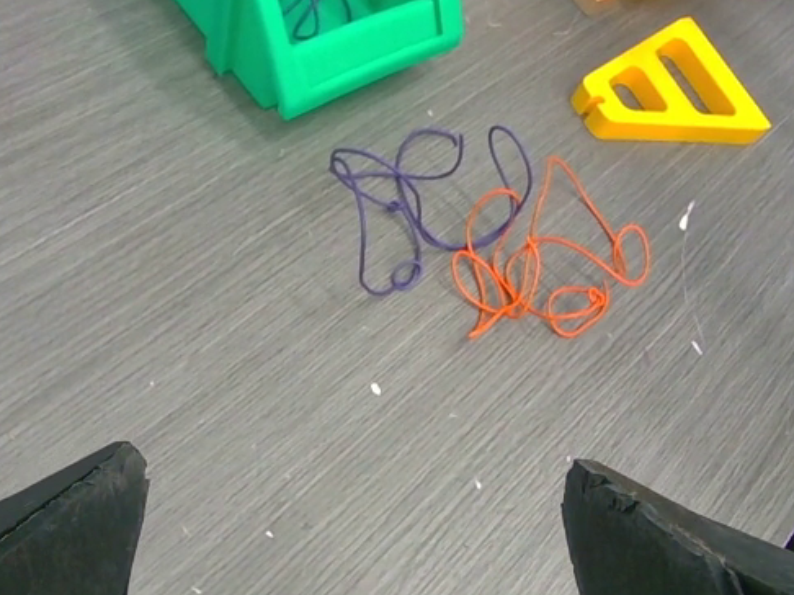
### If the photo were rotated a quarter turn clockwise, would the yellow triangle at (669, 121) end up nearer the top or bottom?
bottom

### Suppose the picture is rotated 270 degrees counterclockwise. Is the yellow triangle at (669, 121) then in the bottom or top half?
bottom

